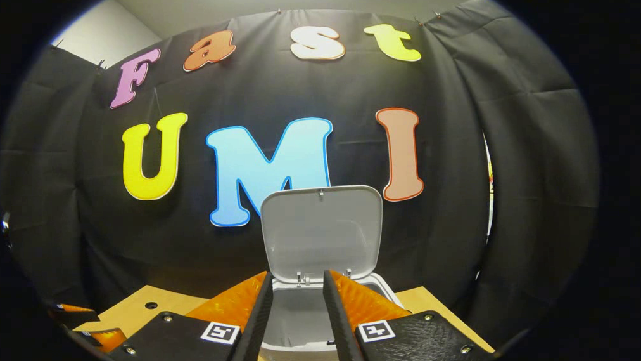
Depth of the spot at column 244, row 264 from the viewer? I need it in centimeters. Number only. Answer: 50.4
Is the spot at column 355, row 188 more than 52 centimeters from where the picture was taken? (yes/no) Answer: no
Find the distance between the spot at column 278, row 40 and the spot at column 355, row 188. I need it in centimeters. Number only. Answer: 63.5
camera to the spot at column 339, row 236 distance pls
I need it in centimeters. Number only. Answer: 30.8
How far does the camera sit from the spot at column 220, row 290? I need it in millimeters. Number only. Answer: 515
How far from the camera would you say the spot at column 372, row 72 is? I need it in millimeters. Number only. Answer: 543
